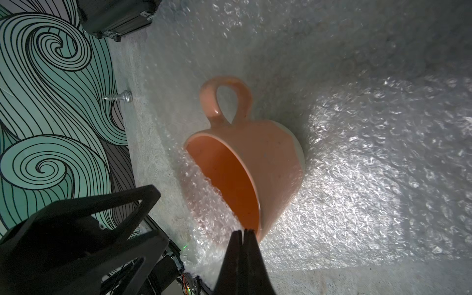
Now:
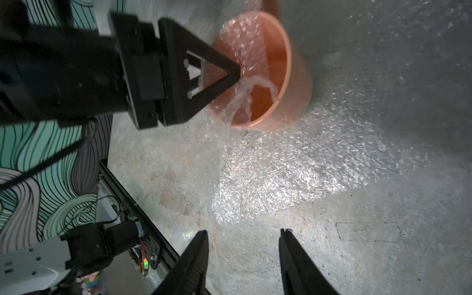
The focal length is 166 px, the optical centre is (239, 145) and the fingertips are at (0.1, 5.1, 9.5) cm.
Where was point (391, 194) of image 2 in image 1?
[419, 277]
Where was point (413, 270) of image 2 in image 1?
out of view
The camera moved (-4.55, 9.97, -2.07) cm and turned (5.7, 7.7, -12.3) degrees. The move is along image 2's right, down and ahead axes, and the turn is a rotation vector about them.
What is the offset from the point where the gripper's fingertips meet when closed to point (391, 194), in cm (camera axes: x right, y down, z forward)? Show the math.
In image 1: (419, 277)
Lens distortion: small
With the camera's turn undone = (419, 277) rotated by (-5.7, -7.7, 12.3) degrees = (359, 322)
Shift in y = 322 - 194 = 128 px
Pixels from centre = 322 - 145 = 177 px
Depth = (focal length * move down - pixels from centre * move ahead) / shift = (166 * 9.97 - 177 * (-2.07)) / 128 = (1655.02 - (-366.39)) / 128 = 2021.41 / 128 = 15.8 cm
Right of the camera ~ 14.4 cm
Down from the camera ~ 4.4 cm
From the fingertips = (right, down, depth) - fingertips = (14.4, 4.4, 15.8) - (0.1, 5.1, 9.5) = (14.3, -0.7, 6.3) cm
Between the fingers? no
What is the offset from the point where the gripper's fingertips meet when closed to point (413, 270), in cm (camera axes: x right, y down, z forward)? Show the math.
In image 1: out of view, so can't triangulate
Depth by eye ~ 15.7 cm
Right of the camera ~ 16.4 cm
Down from the camera ~ 11.1 cm
From the fingertips = (right, down, depth) - fingertips = (16.4, 11.1, 15.7) - (0.1, 5.1, 9.5) = (16.3, 6.0, 6.2) cm
Between the fingers? no
